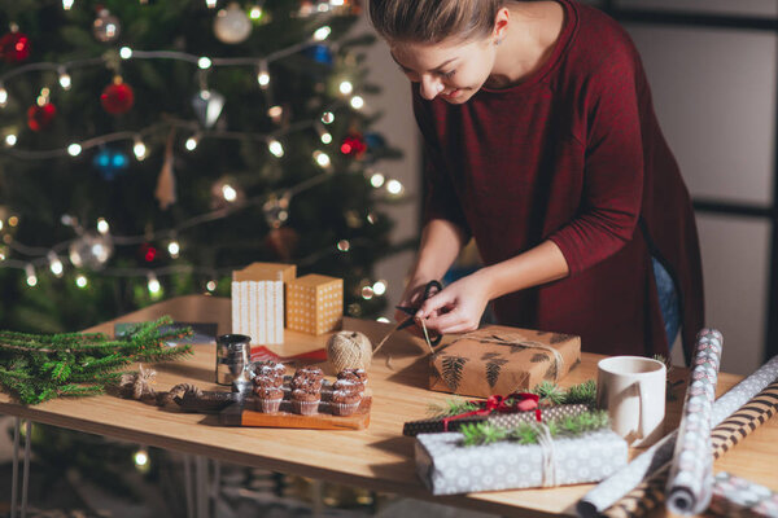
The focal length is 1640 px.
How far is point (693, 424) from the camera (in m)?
1.95
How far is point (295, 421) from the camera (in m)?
2.19
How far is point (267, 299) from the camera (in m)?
2.54
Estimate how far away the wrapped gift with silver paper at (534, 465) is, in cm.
199.8
